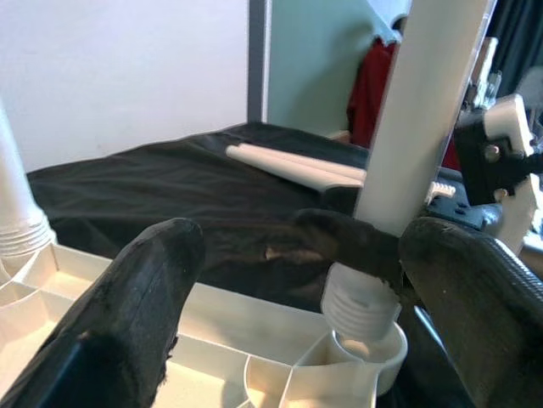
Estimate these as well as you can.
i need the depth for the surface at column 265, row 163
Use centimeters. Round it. 61 centimetres or so.
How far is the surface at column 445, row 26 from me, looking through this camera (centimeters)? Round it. Maybe 16 centimetres.
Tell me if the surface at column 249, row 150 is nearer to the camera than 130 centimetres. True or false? True
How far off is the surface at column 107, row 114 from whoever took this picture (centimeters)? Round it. Roughly 64 centimetres.
